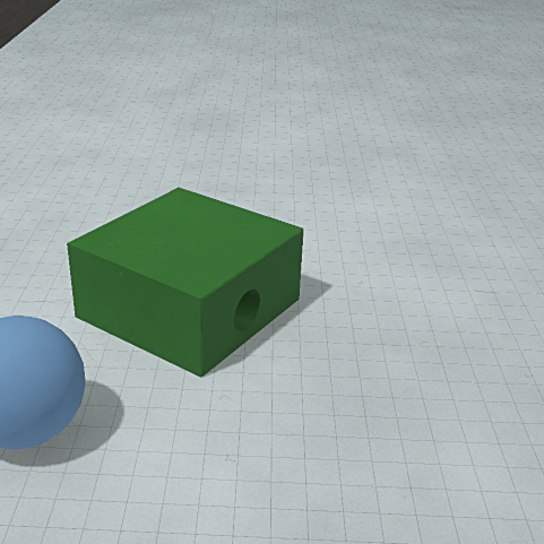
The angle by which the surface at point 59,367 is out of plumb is 34 deg.
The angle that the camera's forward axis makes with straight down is 60 deg.
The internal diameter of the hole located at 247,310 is 1.6 centimeters.
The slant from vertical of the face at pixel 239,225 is 90 deg.
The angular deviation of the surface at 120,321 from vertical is 0 deg.
